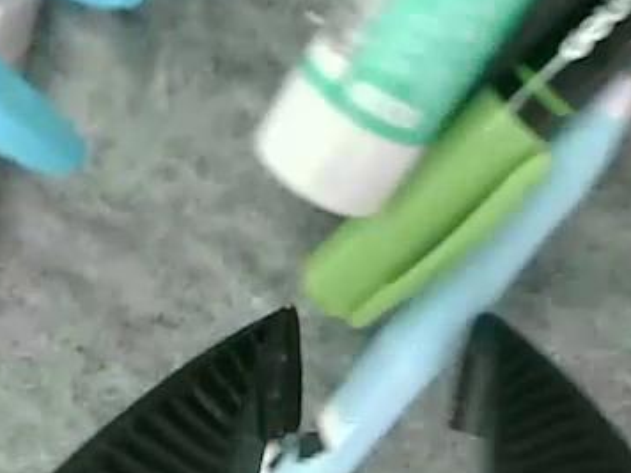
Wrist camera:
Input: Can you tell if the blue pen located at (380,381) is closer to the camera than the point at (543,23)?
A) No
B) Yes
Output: A
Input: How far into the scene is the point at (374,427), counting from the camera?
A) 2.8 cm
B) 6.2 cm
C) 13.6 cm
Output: C
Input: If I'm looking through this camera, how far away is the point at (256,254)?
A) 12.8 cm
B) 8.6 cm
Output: A
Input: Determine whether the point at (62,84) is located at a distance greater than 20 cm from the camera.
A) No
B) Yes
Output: A
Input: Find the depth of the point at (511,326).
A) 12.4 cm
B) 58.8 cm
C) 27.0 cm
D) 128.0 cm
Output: A
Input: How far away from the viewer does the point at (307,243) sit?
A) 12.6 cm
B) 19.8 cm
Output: A
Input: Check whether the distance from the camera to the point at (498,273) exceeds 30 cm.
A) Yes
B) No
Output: B
